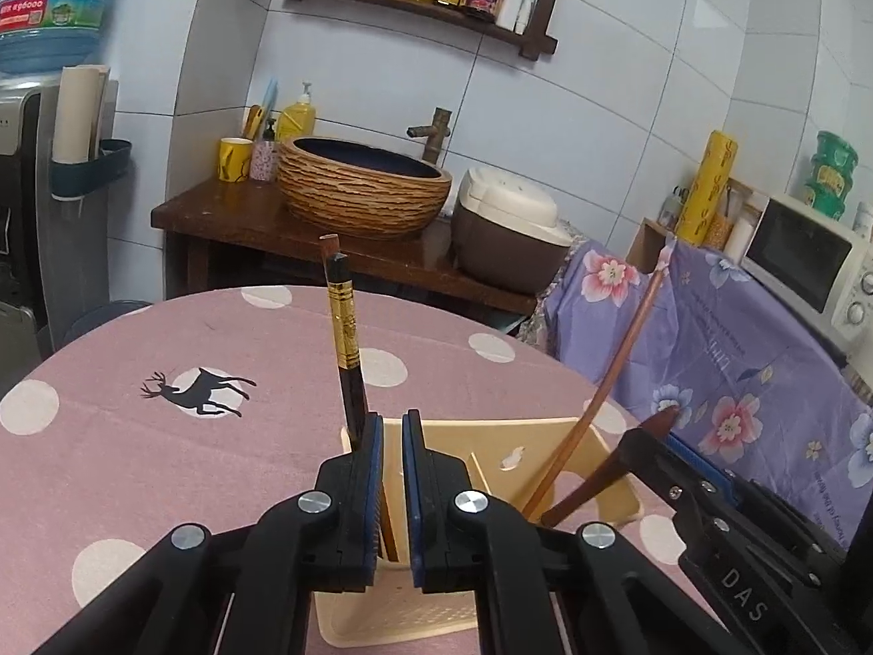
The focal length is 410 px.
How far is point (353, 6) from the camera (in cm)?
86.1
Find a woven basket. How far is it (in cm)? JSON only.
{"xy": [341, 197], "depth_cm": 72.3}
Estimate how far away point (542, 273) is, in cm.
74.2
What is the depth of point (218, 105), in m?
0.828
